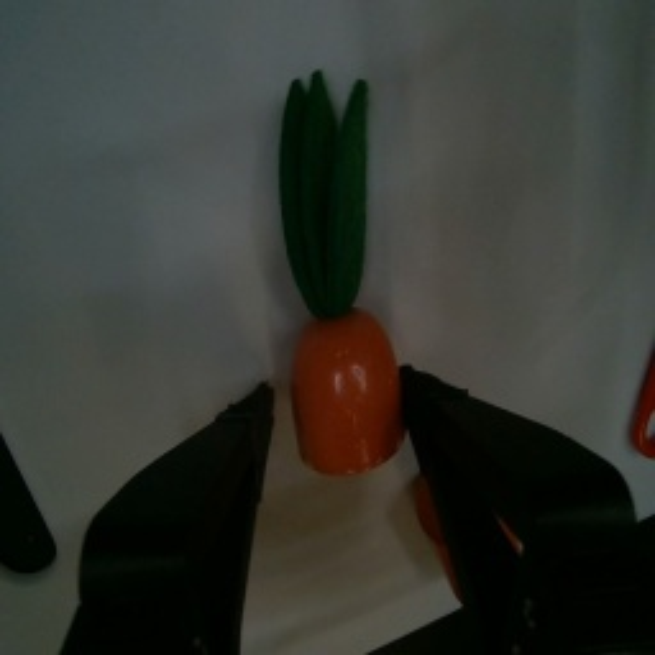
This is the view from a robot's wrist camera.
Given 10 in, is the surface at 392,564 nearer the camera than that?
Yes
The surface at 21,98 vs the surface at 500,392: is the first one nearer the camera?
Yes
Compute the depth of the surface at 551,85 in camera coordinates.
5.4 in
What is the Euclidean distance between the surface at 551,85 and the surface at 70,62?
6.0 in
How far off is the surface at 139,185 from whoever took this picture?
4.9 in
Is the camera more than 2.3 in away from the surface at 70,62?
Yes
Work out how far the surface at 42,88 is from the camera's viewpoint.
4.5 in
